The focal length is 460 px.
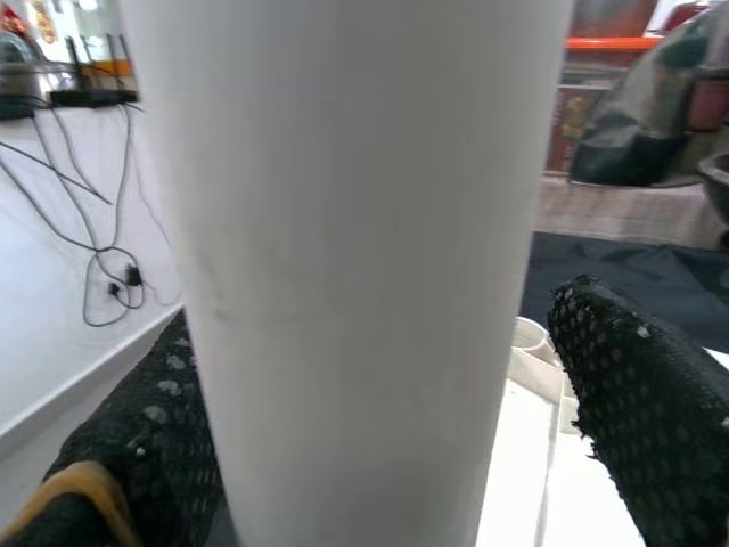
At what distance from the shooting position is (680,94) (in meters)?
0.941

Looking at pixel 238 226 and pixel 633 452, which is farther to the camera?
pixel 633 452

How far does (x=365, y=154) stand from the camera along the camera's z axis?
0.043 metres

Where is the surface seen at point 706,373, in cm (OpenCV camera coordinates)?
(4.7, 1.4, 6.4)

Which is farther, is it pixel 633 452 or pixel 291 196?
pixel 633 452

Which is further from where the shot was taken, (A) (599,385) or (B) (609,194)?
(B) (609,194)

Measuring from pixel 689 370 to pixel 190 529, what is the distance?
73 mm

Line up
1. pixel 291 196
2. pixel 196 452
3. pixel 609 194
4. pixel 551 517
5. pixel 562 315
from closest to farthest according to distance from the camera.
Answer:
pixel 291 196, pixel 196 452, pixel 562 315, pixel 551 517, pixel 609 194

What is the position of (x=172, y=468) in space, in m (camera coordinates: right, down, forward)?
(-0.026, 0.026, 0.060)

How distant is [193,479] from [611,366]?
6.7 cm

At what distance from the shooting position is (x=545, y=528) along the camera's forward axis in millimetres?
283

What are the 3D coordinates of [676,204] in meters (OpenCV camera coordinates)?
(0.635, -0.139, 0.948)

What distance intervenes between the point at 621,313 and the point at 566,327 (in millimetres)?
14

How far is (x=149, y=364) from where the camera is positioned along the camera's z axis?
69mm

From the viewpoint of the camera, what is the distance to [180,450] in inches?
2.45

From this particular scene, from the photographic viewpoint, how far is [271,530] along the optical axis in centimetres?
6.1

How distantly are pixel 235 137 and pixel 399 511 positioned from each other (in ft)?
0.168

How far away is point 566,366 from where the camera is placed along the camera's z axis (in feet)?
0.297

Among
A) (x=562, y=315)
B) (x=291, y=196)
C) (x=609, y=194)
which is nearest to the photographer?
(x=291, y=196)

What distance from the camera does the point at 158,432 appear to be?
0.060m

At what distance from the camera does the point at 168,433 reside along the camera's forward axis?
0.061m

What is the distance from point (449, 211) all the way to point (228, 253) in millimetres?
24

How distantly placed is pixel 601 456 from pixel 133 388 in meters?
0.076
